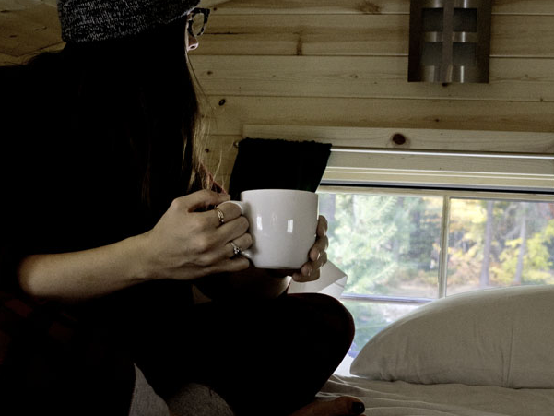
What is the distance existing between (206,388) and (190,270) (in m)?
0.35

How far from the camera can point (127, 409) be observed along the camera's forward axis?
1099 mm

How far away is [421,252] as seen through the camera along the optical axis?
306 cm

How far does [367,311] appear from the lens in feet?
10.2

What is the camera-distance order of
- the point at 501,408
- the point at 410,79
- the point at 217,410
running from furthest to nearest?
1. the point at 410,79
2. the point at 501,408
3. the point at 217,410

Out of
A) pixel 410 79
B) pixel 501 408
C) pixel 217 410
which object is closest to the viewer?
pixel 217 410

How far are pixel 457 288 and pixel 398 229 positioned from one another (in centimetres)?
28

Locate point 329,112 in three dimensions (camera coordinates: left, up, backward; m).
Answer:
(-0.18, 0.33, -3.01)

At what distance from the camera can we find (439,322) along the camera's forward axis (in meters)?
2.05

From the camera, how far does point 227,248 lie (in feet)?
3.77

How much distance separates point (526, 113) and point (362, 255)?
73 cm

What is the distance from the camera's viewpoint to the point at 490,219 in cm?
301

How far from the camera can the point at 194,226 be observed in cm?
113

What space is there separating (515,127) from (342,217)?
2.18 ft

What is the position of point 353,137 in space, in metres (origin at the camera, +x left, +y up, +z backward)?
(-0.26, 0.24, -2.97)

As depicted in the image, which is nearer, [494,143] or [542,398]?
[542,398]

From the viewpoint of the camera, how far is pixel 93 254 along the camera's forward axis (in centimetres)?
121

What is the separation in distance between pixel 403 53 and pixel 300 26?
37cm

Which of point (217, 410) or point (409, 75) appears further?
point (409, 75)

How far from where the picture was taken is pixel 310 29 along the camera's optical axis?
119 inches

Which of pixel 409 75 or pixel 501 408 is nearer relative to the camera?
pixel 501 408

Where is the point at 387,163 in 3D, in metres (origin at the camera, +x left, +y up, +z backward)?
(-0.37, 0.15, -2.98)

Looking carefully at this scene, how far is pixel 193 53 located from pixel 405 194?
35.6 inches
